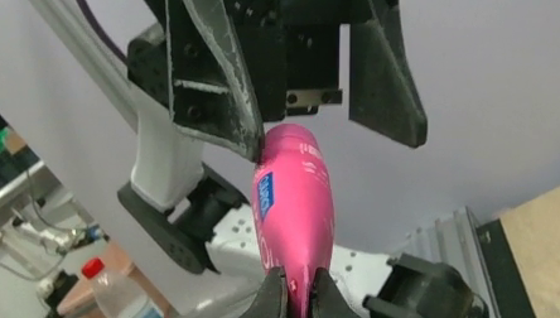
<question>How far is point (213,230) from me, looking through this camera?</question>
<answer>586 millimetres</answer>
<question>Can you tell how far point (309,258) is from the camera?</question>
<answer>136 millimetres</answer>
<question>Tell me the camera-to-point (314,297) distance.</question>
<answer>112 millimetres</answer>
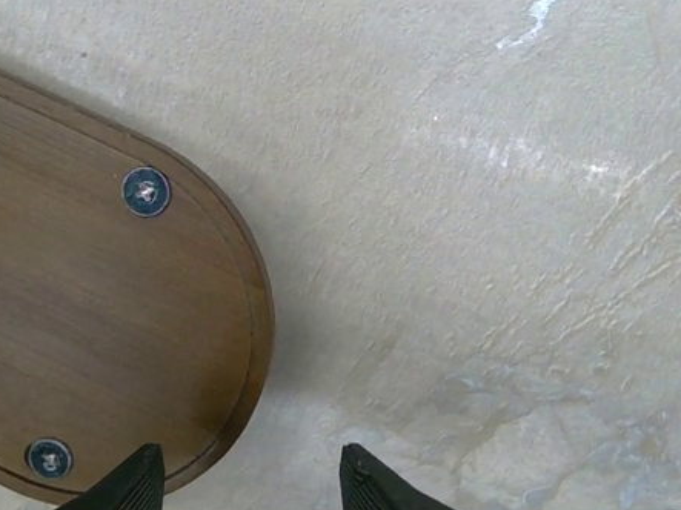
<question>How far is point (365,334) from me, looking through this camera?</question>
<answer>188 millimetres</answer>
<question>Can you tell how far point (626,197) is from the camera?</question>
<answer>182 millimetres</answer>
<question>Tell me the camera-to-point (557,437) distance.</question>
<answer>194 millimetres</answer>
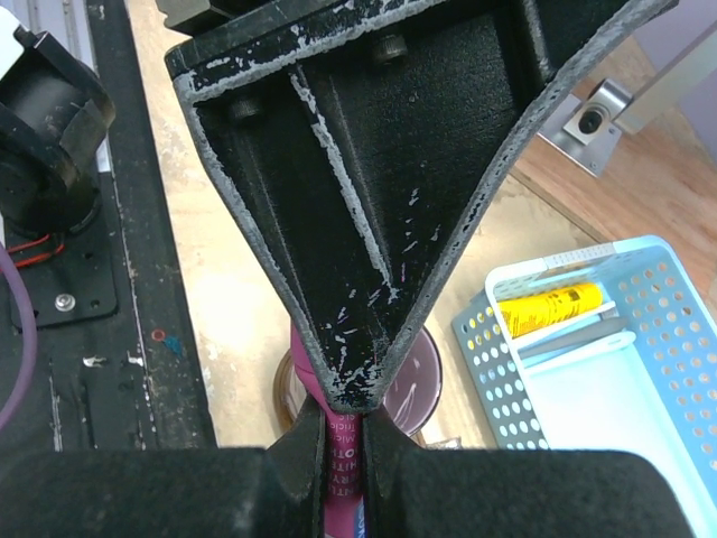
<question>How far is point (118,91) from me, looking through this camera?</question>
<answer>456 millimetres</answer>
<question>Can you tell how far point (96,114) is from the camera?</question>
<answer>302 millimetres</answer>
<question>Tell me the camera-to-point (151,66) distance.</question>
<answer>476 millimetres</answer>
